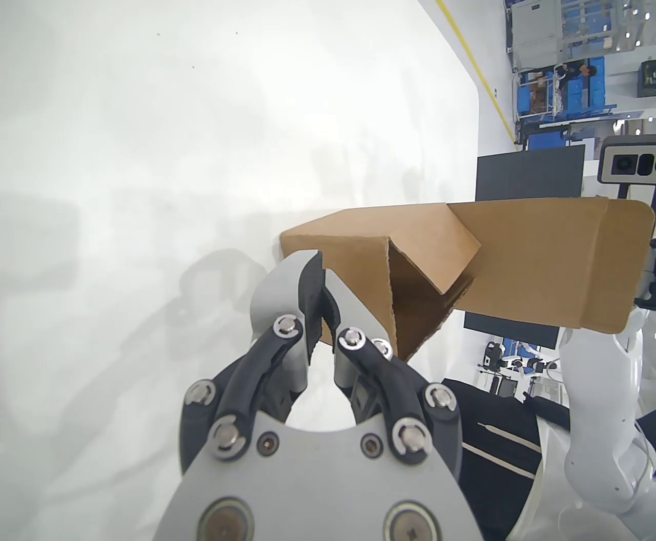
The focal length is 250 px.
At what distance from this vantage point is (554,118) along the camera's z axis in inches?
185.57

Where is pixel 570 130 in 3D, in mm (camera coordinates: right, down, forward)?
(5253, -2999, 4632)

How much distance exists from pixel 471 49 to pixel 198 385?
382.9cm

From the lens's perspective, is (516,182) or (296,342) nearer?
(296,342)

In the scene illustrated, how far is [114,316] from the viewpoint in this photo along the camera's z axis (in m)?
0.107

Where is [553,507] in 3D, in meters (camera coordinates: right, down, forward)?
(0.504, 0.504, 0.447)

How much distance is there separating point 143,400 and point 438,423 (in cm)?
13.4

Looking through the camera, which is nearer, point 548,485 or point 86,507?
point 86,507

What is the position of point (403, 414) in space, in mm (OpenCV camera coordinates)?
(22, 37, 63)

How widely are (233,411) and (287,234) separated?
0.117 meters

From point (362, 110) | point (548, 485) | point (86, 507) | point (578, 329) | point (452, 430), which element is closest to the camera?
point (452, 430)

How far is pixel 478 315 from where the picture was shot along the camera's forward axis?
1040 millimetres

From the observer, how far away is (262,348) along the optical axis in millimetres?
77

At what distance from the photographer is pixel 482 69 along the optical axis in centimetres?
285.4

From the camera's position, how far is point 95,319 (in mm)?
101

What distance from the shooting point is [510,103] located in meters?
4.372

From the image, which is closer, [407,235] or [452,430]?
[452,430]

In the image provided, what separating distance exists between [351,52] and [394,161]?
0.110 metres

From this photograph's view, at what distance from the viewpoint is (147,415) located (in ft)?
0.392

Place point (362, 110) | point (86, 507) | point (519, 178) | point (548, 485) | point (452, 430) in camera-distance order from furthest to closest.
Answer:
point (519, 178)
point (548, 485)
point (362, 110)
point (86, 507)
point (452, 430)

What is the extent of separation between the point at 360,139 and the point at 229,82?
12.6cm

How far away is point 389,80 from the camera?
0.245 m

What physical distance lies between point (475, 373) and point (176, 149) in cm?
627.9
